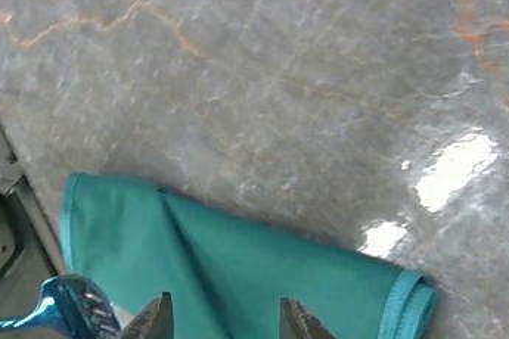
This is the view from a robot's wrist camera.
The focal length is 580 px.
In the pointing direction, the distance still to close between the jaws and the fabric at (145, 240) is 15.4 cm.
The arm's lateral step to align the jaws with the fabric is 5.3 cm to the left.
